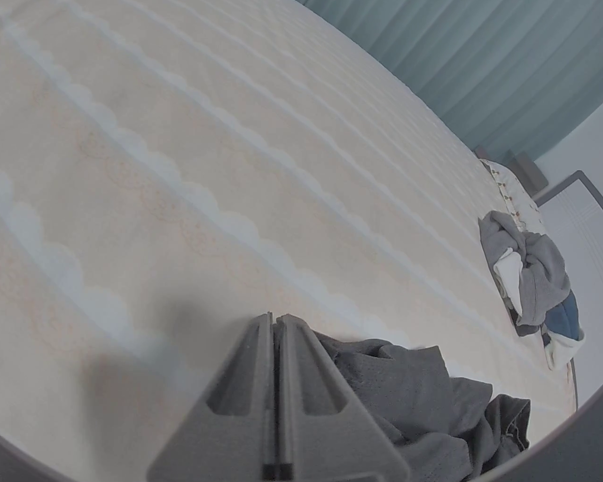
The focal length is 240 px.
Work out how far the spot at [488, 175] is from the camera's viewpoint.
I'd say 976 mm.

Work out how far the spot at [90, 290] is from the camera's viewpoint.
I'd say 83 mm.

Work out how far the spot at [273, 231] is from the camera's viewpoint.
I'd say 153 mm.

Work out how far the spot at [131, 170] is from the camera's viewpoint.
I'd say 112 mm.

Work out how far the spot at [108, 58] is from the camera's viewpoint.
I'd say 123 mm.

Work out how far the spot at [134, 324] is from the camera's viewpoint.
I'd say 90 mm.

